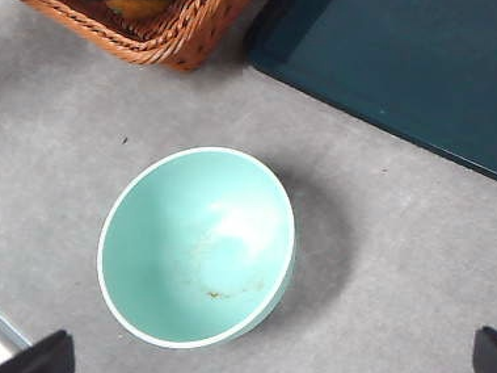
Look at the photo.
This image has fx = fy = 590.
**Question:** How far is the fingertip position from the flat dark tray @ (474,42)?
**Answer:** 0.332 meters.

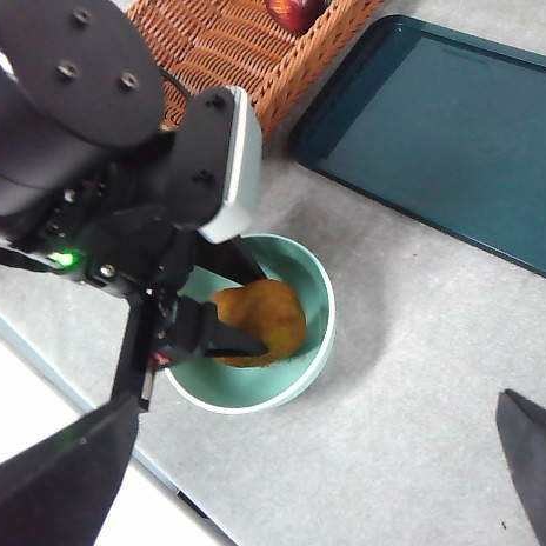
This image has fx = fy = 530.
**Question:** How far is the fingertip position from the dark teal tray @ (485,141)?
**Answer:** 0.332 meters.

